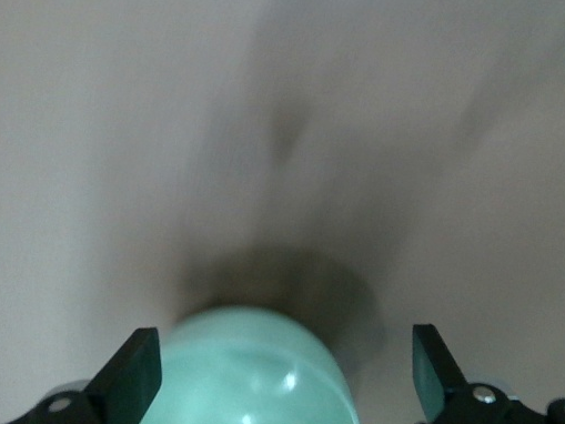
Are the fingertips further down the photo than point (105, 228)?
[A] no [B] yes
B
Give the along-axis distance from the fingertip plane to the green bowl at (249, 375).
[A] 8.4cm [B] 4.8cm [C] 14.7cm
A
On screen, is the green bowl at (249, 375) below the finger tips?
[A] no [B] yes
B
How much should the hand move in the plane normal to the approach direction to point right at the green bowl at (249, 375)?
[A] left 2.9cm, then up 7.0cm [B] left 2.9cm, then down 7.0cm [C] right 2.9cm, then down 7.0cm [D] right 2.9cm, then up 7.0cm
B
